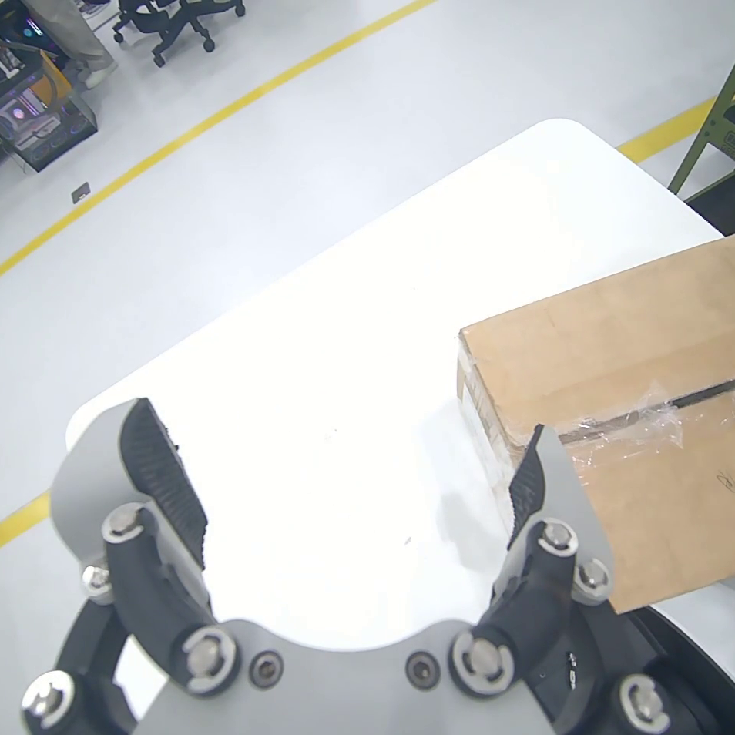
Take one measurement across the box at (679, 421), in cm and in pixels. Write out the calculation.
Physical size ≈ 24.6 cm
Opposite edges: (627, 271), (732, 575)
Size in pixels = √((732 - 627)² + (575 - 271)²) = 322 px
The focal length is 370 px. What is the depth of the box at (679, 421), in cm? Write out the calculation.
Depth = focal length × physical size / size in pixels = 370 × 24.6 / 322 = 28.3 cm
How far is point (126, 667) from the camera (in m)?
0.472
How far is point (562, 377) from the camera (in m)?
0.294
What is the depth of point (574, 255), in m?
0.496
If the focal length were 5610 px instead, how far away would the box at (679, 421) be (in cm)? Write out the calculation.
Depth = focal length × physical size / size in pixels = 5610 × 24.6 / 322 = 428.6 cm
